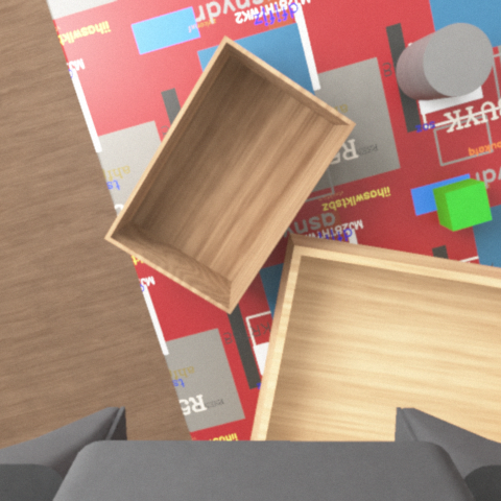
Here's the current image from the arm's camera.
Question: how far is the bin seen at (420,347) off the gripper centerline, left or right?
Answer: The arm's lateral step to align the jaws with the bin seen at (420,347) is 15.4 centimeters to the right.

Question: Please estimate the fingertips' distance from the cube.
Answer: Right now, the cube is 36.7 centimeters from the gripper tips.

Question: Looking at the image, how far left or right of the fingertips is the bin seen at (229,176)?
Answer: Seen from the wrist camera, the bin seen at (229,176) is offset from the fingertips by 2.5 centimeters to the left.

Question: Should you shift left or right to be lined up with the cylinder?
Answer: To grasp the cylinder, the jaws have to slide right.

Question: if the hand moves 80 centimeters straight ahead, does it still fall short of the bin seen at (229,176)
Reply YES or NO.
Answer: NO

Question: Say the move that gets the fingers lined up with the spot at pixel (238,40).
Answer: The in-plane displacement between the gripper axis and the spot at pixel (238,40) amounts to 1.6 centimeters to the left and 15.0 centimeters up.

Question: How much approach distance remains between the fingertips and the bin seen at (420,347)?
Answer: The approach depth from the fingertips to the bin seen at (420,347) is about 35.3 centimeters.

